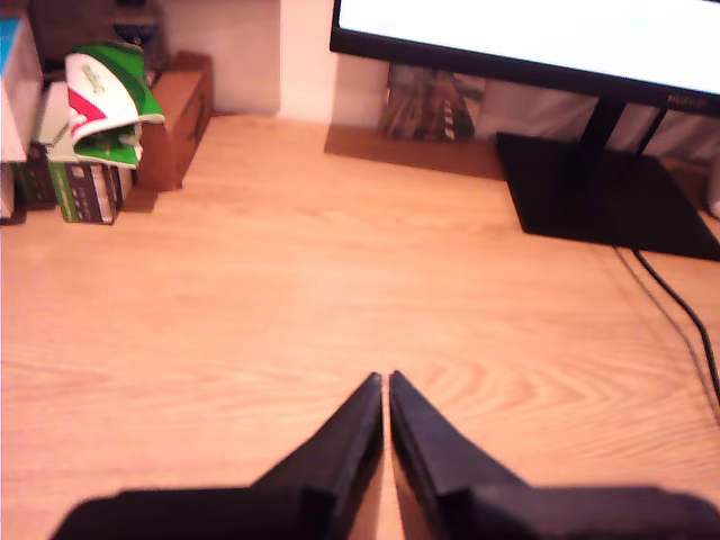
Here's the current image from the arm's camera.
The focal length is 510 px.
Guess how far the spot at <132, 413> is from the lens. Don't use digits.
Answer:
Two hundred fifty-five millimetres
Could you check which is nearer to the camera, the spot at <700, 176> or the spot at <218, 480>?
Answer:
The spot at <218, 480>
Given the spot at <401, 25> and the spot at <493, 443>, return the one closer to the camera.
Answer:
The spot at <493, 443>
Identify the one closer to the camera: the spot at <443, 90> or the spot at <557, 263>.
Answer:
The spot at <557, 263>
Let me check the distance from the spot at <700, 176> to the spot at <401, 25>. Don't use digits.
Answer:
Four hundred eight millimetres
